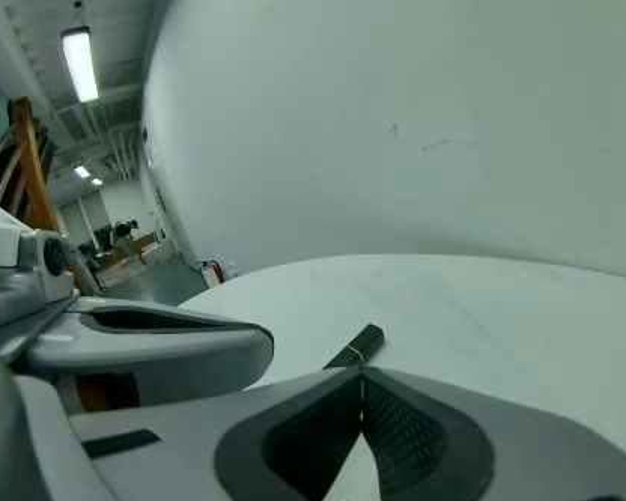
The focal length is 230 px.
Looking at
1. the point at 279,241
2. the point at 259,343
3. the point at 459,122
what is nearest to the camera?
the point at 259,343

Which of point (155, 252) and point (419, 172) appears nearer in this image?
point (419, 172)

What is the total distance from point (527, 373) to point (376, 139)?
1.382 ft

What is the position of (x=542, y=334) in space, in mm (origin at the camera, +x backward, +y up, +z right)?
(-147, -86, 226)

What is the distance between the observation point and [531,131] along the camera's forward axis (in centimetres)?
19.7

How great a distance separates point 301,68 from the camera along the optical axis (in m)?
0.450

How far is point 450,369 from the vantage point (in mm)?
164

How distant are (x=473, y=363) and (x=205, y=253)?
6.412 ft

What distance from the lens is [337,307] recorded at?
298 mm

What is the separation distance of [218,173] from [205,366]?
108.0 cm

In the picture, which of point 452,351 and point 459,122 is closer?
point 452,351

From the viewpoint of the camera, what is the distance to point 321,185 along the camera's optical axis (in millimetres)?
552

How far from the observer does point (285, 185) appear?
66.5 centimetres

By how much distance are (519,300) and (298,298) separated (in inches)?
11.95

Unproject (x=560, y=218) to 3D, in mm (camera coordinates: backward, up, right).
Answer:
(-202, 50, 341)

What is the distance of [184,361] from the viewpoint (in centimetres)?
7.2

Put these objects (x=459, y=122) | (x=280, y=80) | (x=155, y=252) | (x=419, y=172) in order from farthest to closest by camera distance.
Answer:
(x=155, y=252) → (x=280, y=80) → (x=419, y=172) → (x=459, y=122)

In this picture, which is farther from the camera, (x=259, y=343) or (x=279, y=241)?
(x=279, y=241)

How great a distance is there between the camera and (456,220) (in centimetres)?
33.4

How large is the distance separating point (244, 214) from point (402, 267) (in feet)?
2.519

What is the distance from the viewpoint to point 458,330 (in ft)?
0.654

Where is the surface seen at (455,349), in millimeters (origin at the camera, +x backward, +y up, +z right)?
(-180, -98, 134)

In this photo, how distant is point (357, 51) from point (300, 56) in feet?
0.535
